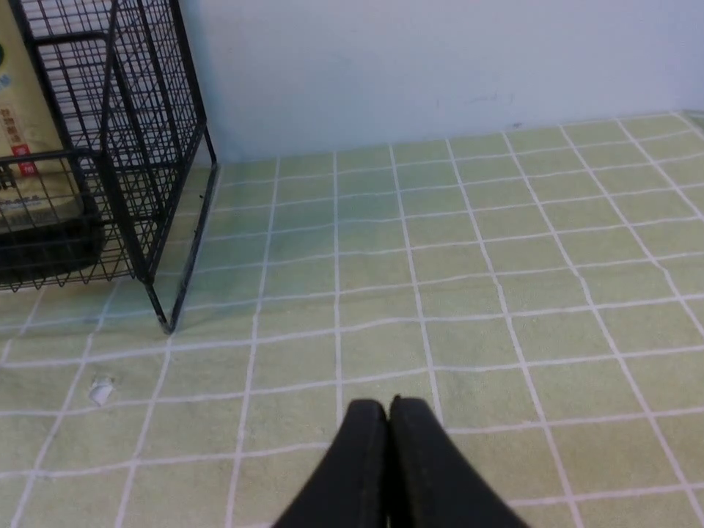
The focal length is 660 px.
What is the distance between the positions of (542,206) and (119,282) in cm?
29.7

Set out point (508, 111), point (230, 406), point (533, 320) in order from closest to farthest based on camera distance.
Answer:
point (230, 406), point (533, 320), point (508, 111)

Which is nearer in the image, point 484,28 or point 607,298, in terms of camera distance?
point 607,298

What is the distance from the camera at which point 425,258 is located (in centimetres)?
43.5

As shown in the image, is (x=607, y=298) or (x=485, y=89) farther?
(x=485, y=89)

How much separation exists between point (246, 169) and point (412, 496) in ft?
1.684

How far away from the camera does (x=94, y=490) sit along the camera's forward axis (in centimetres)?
30.7

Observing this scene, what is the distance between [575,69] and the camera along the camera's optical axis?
0.556 m

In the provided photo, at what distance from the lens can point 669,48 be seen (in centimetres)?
54.8

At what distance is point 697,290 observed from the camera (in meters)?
0.378

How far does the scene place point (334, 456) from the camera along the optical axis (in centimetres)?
9.3

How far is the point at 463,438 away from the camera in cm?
30.9

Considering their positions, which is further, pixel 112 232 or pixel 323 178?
pixel 323 178

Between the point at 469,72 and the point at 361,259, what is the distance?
214 millimetres

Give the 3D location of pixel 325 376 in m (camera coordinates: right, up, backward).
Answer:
(-0.014, -0.060, -0.352)

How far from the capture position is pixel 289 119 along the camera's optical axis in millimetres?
574

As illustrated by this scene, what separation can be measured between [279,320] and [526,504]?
0.181 metres

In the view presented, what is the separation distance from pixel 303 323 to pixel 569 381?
0.152 m

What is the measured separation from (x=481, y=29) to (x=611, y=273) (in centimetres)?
24.2

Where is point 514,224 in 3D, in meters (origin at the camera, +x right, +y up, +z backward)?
(0.112, 0.027, -0.457)

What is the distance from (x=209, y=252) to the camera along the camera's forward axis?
18.48 inches

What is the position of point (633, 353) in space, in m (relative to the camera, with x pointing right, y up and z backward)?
(0.147, -0.046, -0.343)

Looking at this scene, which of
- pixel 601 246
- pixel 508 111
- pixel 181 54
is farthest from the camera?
pixel 508 111
